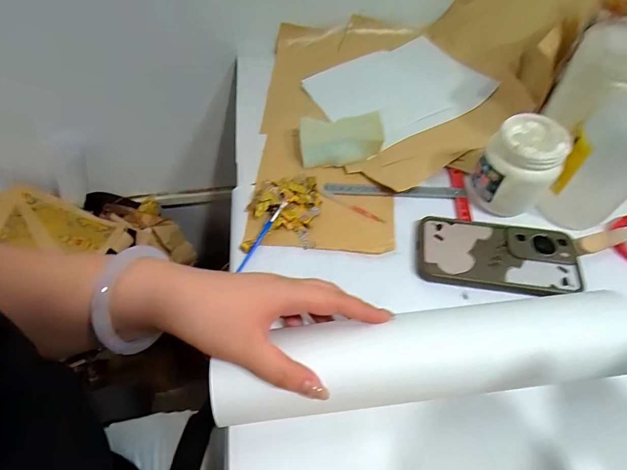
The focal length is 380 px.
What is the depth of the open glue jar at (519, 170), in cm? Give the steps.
Opposite edges: (544, 116), (493, 214)
Real size across the view ≈ 12.3 cm
Size in the image = √((544 − 493)² + (214 − 116)²) = 110 px
Distance from the camera = focal length × real size ÷ size in the image = 380 × 12.3 ÷ 110 = 42.5 cm
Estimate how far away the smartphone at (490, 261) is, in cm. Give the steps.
Opposite edges: (415, 248), (579, 266)
Real size across the view ≈ 17.6 cm
Size in the image = √((579 − 415)² + (266 − 248)²) = 165 px
Distance from the camera = focal length × real size ÷ size in the image = 380 × 17.6 ÷ 165 = 40.5 cm
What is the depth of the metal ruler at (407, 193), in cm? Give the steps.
Opposite edges: (323, 188), (465, 193)
Real size across the view ≈ 17.4 cm
Size in the image = √((465 − 323)² + (193 − 188)²) = 142 px
Distance from the camera = focal length × real size ÷ size in the image = 380 × 17.4 ÷ 142 = 46.6 cm
